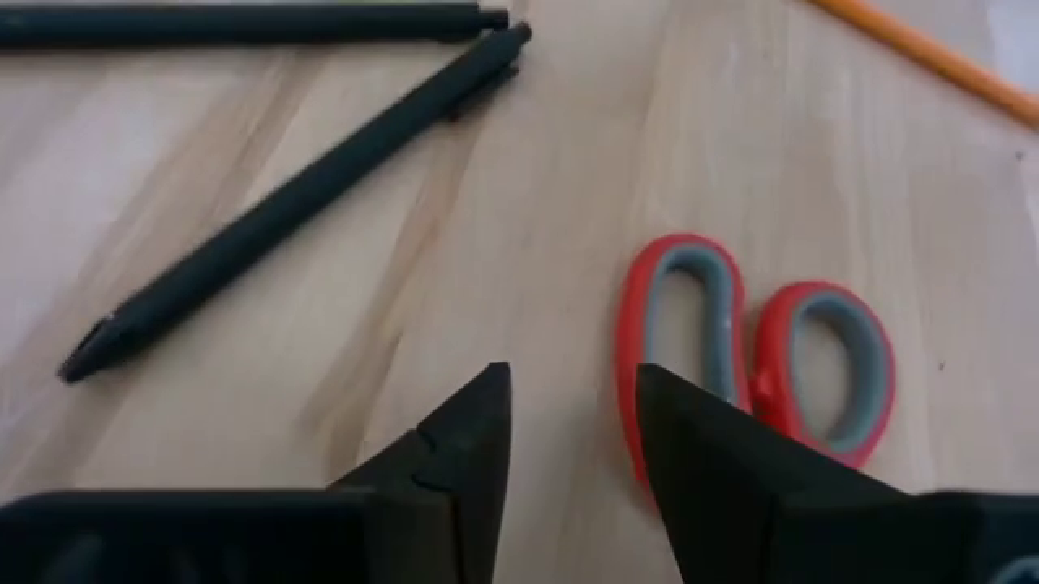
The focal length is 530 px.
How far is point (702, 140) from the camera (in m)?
0.16
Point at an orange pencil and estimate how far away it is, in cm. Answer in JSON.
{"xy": [879, 25], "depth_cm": 20.3}
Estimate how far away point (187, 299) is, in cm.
10.8
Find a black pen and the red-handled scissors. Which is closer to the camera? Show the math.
Black pen: at (481, 70), depth ≈ 14.8 cm
Red-handled scissors: at (770, 396), depth ≈ 12.6 cm
Compare the depths: 12.6 < 14.8
Closer to the camera: red-handled scissors
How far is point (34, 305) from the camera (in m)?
0.11
